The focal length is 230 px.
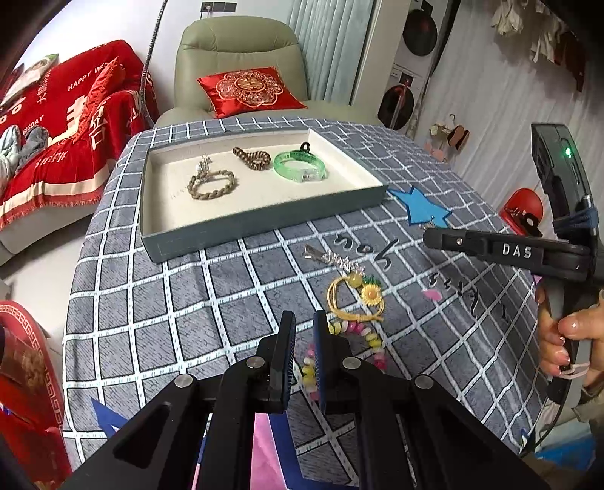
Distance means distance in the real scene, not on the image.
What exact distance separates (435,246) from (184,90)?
128.6 centimetres

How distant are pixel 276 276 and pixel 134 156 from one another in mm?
355

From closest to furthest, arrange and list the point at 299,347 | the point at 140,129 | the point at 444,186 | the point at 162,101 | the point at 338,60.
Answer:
the point at 299,347 → the point at 444,186 → the point at 140,129 → the point at 338,60 → the point at 162,101

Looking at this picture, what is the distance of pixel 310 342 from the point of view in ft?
0.552

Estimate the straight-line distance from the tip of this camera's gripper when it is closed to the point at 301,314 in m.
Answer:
0.054

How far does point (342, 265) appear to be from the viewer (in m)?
0.222

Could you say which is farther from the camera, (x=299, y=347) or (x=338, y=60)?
(x=338, y=60)

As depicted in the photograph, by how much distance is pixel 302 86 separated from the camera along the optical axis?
115.3 centimetres

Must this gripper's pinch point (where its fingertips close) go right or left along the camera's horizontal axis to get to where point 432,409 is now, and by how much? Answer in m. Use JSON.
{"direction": "right", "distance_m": 0.038}

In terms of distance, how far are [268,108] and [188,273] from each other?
917 mm

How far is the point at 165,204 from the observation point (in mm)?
236

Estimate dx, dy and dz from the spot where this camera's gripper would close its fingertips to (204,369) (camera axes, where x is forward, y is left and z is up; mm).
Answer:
(10, 70, -44)

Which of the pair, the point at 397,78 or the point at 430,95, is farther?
the point at 430,95

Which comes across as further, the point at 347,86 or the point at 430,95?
the point at 430,95

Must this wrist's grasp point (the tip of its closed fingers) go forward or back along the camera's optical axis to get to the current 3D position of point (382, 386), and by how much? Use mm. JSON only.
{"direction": "back", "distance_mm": 66}

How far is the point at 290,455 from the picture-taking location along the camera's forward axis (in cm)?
11.0

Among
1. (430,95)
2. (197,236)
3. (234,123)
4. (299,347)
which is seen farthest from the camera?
(430,95)

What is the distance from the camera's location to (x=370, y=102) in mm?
1234

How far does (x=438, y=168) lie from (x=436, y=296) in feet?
1.425

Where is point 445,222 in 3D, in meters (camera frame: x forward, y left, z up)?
(0.323, -0.226, 0.056)

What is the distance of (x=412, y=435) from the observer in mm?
51

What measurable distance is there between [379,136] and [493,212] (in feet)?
1.183

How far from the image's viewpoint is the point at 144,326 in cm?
15.0

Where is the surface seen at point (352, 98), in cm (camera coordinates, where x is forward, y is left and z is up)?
(117.6, -29.1, 98.7)

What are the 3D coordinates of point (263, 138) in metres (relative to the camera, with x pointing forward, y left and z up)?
(0.362, 0.071, 0.207)

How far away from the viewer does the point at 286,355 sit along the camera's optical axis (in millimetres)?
79

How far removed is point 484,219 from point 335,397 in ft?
1.604
